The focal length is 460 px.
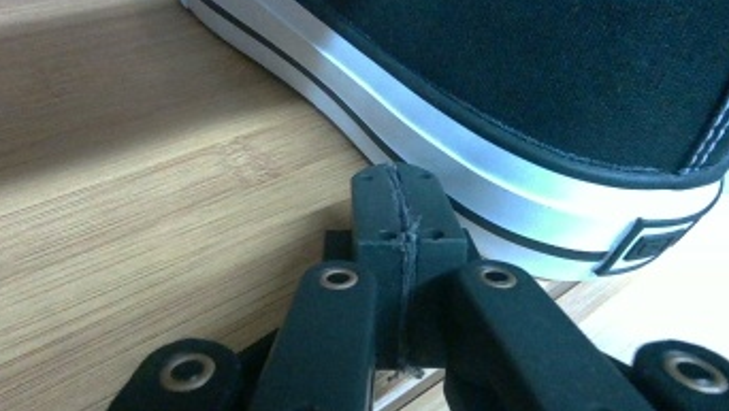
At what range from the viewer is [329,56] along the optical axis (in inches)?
4.61

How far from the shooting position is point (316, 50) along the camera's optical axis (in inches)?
4.73

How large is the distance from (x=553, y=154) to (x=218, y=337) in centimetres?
7.6

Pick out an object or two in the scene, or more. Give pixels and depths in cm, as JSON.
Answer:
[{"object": "sneaker", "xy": [536, 64], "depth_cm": 8.5}]

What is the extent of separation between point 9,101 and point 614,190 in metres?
0.16

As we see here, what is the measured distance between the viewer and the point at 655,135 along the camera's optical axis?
0.267 ft

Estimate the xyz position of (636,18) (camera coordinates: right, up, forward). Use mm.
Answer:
(43, 30, 74)

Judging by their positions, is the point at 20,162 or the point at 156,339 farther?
the point at 20,162

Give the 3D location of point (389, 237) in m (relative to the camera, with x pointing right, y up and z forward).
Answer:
(0.004, -0.005, 0.078)

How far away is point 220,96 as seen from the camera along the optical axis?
0.475 feet

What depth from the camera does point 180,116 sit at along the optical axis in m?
0.14

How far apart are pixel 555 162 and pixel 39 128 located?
0.14 meters

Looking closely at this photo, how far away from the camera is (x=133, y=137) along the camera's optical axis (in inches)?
5.08

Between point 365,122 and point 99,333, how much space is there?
0.251 ft

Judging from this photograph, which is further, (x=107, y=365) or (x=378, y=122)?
(x=378, y=122)

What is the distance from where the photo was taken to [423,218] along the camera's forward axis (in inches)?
3.16

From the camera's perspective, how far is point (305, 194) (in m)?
0.12

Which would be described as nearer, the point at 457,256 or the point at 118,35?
the point at 457,256
